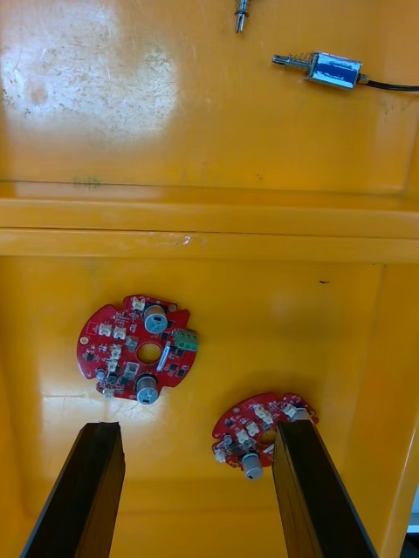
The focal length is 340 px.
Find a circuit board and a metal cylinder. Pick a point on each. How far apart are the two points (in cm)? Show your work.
Circuit board: at (111, 345), depth ≈ 25.8 cm
Metal cylinder: at (146, 388), depth ≈ 26.2 cm
Gap across the image ≈ 4.2 cm
Depth gap = 26.2 - 25.8 = 0.4 cm
Straight-line distance = sqrt(gap across the image^2 + depth gap^2) = sqrt(4.2^2 + 0.4^2) = 4.2 cm
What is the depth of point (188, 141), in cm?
23.2
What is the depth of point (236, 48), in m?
0.216
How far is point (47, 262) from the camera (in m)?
0.249
